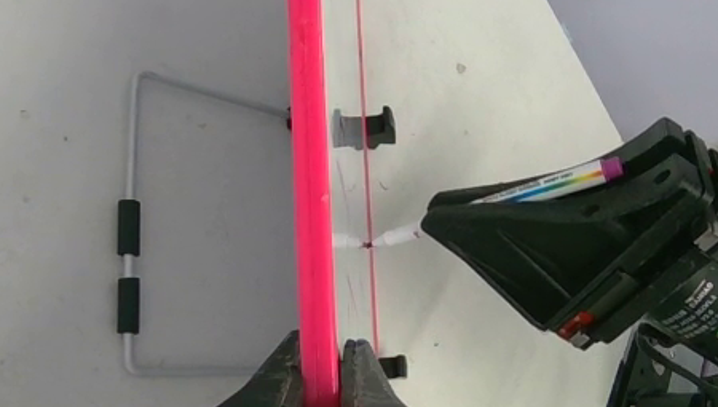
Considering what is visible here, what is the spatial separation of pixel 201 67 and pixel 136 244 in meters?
0.11

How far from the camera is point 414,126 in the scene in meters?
0.50

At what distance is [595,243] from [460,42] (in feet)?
0.97

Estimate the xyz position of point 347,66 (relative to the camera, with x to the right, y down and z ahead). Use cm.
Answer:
(-0.8, -8.9, 46.2)

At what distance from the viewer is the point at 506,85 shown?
60.3cm

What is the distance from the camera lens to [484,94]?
575mm

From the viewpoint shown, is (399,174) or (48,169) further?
(399,174)

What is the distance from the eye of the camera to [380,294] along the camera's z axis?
43.9 centimetres

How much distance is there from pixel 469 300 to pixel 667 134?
0.742 feet

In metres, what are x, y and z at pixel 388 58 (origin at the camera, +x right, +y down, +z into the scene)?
(0.021, -0.101, 0.498)

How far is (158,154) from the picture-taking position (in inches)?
13.80

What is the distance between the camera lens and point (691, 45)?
27.15 inches

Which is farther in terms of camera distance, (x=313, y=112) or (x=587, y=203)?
(x=587, y=203)

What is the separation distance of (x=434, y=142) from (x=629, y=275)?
0.23m

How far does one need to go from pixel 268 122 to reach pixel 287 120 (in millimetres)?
14

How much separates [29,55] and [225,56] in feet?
0.36

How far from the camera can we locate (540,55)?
656 millimetres

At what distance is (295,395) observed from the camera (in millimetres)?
104

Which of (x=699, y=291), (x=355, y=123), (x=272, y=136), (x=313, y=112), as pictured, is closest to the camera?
(x=313, y=112)

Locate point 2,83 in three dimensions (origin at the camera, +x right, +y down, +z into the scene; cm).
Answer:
(-15.5, -5.2, 30.4)

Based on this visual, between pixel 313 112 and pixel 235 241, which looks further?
pixel 235 241

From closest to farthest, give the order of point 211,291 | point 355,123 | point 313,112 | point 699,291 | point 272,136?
point 313,112, point 699,291, point 211,291, point 272,136, point 355,123

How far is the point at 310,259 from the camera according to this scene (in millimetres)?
112
